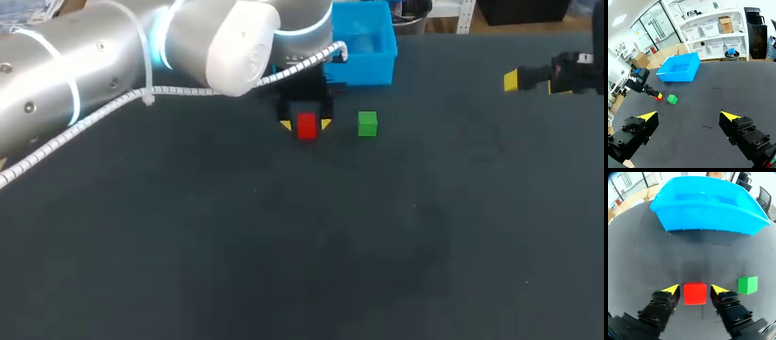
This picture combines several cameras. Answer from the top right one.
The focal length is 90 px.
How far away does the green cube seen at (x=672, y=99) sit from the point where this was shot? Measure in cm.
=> About 35.1 cm from the camera.
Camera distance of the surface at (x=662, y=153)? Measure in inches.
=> Somewhere near 8.8 in.
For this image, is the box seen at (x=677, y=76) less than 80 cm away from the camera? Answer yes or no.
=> yes
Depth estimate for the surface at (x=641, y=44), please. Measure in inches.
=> Its depth is about 148.9 in.
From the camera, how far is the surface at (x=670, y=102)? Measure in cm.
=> Its depth is about 35.8 cm.
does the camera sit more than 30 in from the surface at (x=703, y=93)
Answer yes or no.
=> no
